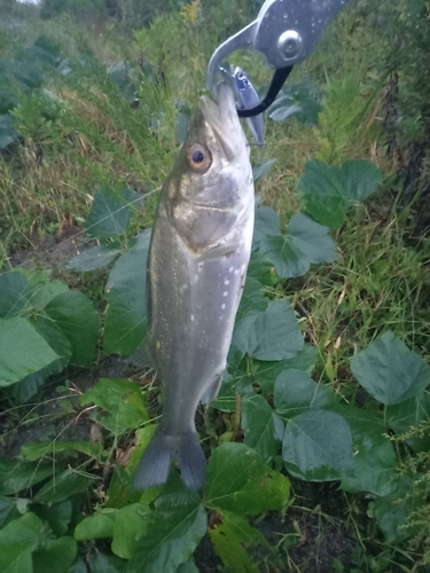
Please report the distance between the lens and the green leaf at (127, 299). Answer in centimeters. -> 71.9 centimeters
